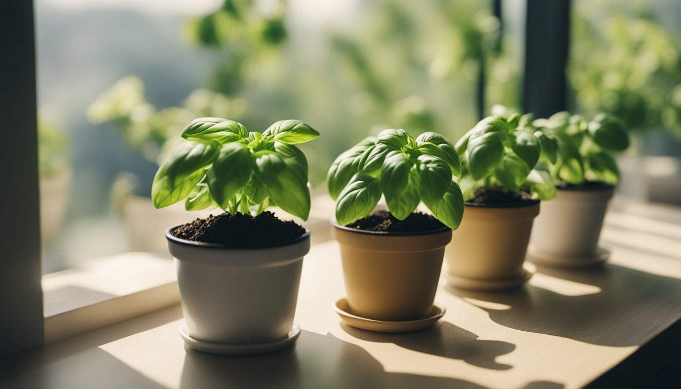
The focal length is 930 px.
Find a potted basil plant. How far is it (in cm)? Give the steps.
Position in the image: (239, 238)
Opposite edges: (235, 121), (239, 352)
Span in the image = sqrt((239 - 235)^2 + (352 - 121)^2) = 231 px
Actual span ≈ 20.2 cm
Distance from the camera = focal length * actual span / span in the image = 930 * 20.2 / 231 = 81.3 cm
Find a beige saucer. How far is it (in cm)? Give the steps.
Position in the image: (387, 324)
Opposite edges: (334, 309), (436, 321)
Span in the image = sqrt((436 - 334)^2 + (321 - 309)^2) = 103 px
Actual span ≈ 9.9 cm
Distance from the camera = focal length * actual span / span in the image = 930 * 9.9 / 103 = 89.4 cm
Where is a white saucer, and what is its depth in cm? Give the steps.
Position in the image: (238, 347)
Opposite edges: (186, 345), (300, 335)
Span in the image = sqrt((300 - 186)^2 + (345 - 335)^2) = 114 px
Actual span ≈ 10.1 cm
Distance from the camera = focal length * actual span / span in the image = 930 * 10.1 / 114 = 82.4 cm
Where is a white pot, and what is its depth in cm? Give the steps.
Position in the image: (237, 290)
Opposite edges: (178, 283), (296, 294)
Span in the image = sqrt((296 - 178)^2 + (294 - 283)^2) = 119 px
Actual span ≈ 10.4 cm
Distance from the camera = focal length * actual span / span in the image = 930 * 10.4 / 119 = 81.3 cm
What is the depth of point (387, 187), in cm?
83.8
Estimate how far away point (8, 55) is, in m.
0.81
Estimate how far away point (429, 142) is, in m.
0.90
